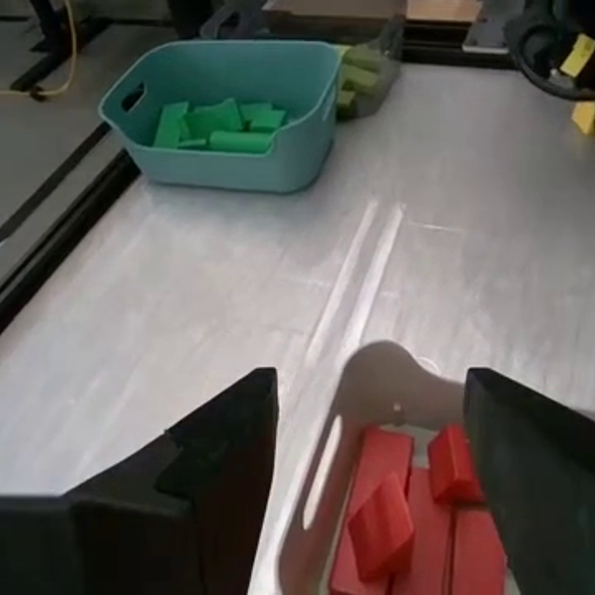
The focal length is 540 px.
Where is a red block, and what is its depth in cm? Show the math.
Pixel: (456, 486)
Opposite edges: (439, 431), (460, 503)
Size in pixels = √((460 - 439)² + (503 - 431)²) = 75 px
True size ≈ 4.1 cm
Depth = focal length · true size / size in pixels = 540 · 4.1 / 75 = 29.5 cm
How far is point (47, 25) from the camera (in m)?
3.18
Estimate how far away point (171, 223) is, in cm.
50.2
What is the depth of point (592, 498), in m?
0.06
